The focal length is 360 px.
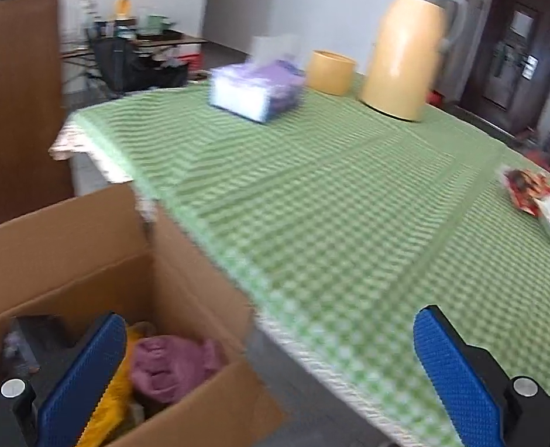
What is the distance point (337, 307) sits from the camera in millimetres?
265

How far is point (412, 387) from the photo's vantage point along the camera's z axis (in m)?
0.217

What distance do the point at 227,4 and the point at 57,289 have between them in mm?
4173

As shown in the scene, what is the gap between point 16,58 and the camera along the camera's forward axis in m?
0.400

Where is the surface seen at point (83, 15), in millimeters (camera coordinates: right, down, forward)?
(-1052, -1140, 1539)

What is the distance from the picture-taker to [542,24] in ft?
10.201

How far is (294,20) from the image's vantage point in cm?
314.8

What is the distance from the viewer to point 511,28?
3.442m

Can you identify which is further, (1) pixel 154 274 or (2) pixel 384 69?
(2) pixel 384 69

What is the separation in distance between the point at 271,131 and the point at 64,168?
35.5cm

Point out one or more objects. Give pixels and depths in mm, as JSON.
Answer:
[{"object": "open cardboard box", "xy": [88, 294], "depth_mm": 344}, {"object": "crumpled red snack wrapper", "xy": [525, 186], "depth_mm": 466}]

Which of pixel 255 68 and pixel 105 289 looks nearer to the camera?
pixel 105 289

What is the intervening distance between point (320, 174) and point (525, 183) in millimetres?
346

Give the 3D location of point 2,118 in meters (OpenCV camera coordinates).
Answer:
(-0.416, -0.157, 0.417)

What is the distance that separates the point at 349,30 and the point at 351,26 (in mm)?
51

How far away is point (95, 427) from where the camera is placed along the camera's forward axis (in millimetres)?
260

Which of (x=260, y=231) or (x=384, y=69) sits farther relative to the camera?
(x=384, y=69)

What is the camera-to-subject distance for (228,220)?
0.320 meters
